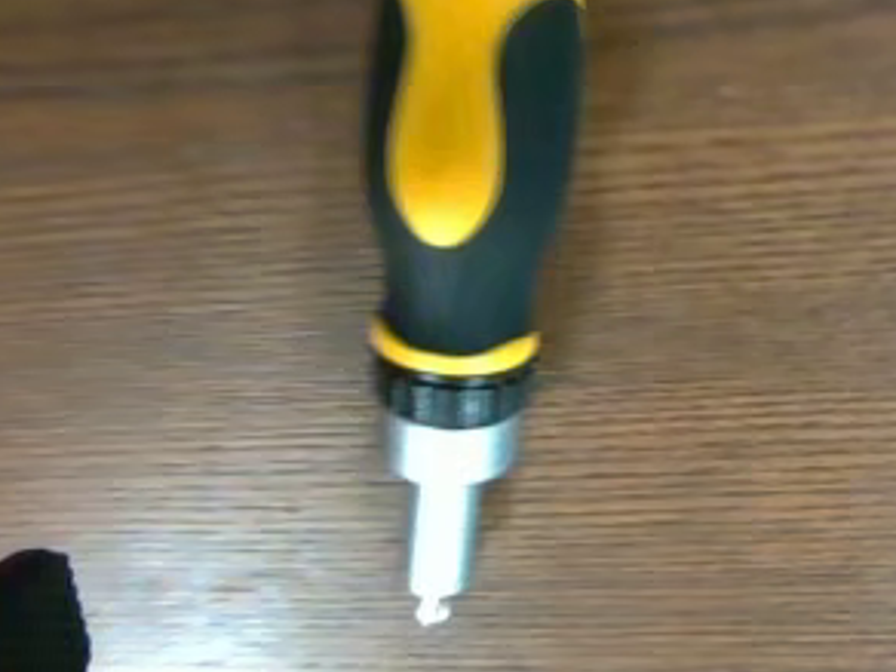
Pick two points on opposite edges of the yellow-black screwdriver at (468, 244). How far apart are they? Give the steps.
Actual size ≈ 2.2 cm
Edges: (377, 235), (545, 252)
Size in pixels = sqrt((545 - 377)^2 + (252 - 235)^2) = 169 px
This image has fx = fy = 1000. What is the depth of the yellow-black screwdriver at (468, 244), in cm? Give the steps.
Depth = focal length * actual size / size in pixels = 1000 * 2.2 / 169 = 13.0 cm
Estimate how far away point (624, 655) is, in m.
0.175
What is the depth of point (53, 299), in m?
0.172
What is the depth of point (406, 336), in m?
0.140
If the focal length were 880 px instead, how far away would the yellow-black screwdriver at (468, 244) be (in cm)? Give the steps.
Depth = focal length * actual size / size in pixels = 880 * 2.2 / 169 = 11.5 cm
